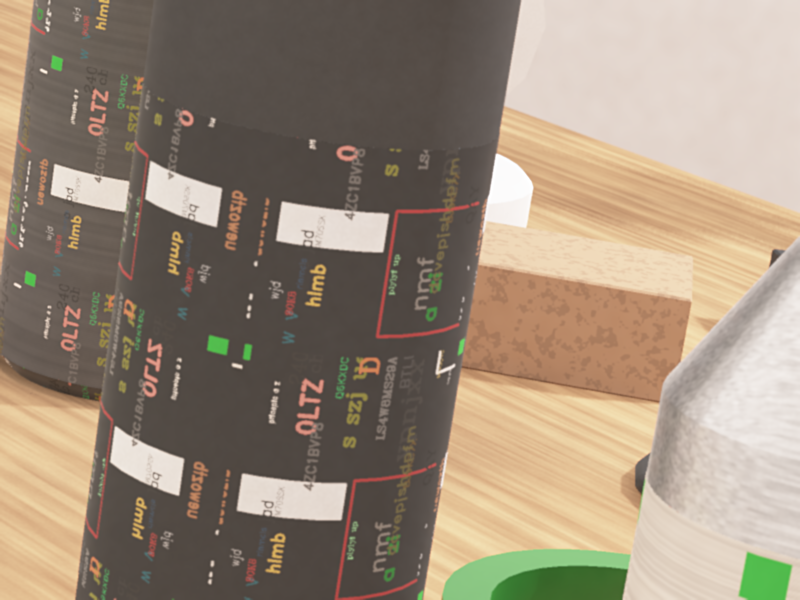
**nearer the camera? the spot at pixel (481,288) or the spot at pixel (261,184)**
Closer: the spot at pixel (261,184)

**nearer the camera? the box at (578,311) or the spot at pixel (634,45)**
Closer: the box at (578,311)

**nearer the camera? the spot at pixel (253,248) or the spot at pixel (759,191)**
Closer: the spot at pixel (253,248)

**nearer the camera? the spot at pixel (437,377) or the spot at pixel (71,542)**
Closer: the spot at pixel (437,377)

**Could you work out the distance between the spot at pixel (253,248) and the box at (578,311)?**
approx 402 mm

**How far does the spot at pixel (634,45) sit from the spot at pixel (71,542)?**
About 2885 mm, straight-line.

